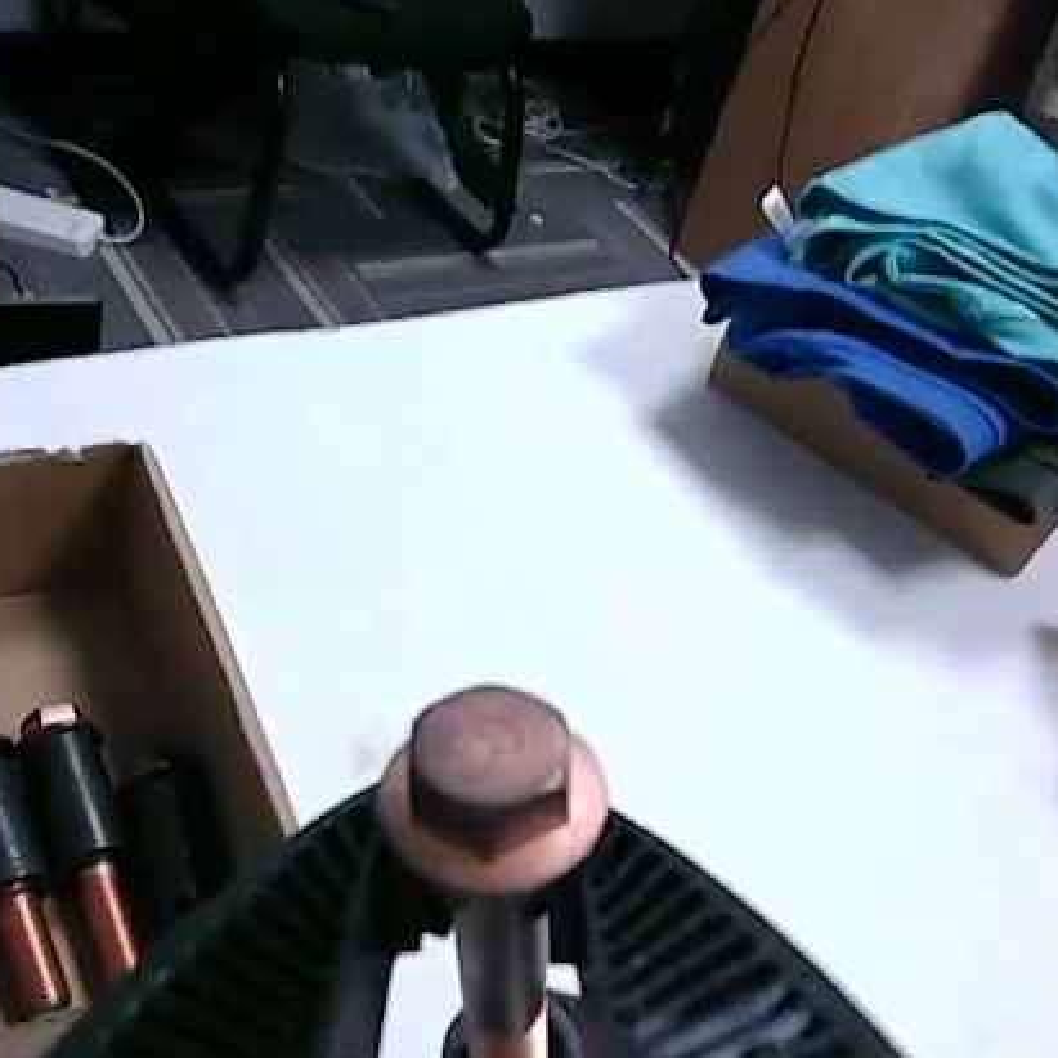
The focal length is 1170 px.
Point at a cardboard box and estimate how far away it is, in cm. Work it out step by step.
Pixel: (812, 410)
Edges: (717, 359), (1034, 551)
Size in pixels = √((1034 − 717)² + (551 − 359)²) = 371 px
Physical size ≈ 13.6 cm
Distance from the camera = focal length × physical size ÷ size in pixels = 1170 × 13.6 ÷ 371 = 42.9 cm
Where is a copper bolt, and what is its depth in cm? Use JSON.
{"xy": [16, 912], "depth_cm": 25.1}
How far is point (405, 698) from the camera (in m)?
0.325
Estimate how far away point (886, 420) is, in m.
0.393
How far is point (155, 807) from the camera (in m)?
0.269
